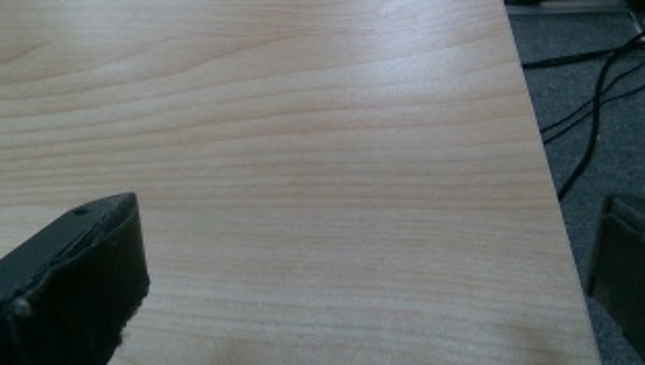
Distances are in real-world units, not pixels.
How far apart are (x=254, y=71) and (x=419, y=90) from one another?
6.4 centimetres

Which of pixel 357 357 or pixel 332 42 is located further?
pixel 332 42

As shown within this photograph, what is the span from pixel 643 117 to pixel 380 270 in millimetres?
1142

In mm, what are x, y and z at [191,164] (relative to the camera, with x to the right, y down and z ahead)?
(-43, -6, 148)

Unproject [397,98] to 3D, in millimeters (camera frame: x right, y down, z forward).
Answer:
(26, -30, 159)

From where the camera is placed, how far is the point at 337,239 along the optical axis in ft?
0.418

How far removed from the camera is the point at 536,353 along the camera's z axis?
10.5cm

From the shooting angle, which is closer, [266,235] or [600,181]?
[266,235]

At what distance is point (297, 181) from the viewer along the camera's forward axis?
5.55 inches

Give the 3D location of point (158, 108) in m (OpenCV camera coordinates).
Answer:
(-0.060, -0.027, 0.166)

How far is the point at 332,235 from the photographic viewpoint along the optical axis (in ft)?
0.422

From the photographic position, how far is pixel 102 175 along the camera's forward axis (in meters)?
0.149

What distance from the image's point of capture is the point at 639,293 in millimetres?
74

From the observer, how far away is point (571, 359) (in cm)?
10.3

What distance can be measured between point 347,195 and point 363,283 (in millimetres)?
29

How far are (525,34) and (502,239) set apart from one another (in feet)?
4.143

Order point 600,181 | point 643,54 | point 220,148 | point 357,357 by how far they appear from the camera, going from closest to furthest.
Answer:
point 357,357 < point 220,148 < point 600,181 < point 643,54

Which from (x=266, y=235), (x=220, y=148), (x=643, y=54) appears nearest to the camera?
(x=266, y=235)

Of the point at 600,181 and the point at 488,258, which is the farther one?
the point at 600,181

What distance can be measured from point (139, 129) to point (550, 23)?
1.330 m

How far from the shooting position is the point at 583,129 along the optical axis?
997 millimetres

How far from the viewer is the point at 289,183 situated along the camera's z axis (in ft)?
0.462

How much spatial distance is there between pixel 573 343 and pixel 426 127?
7.6 cm
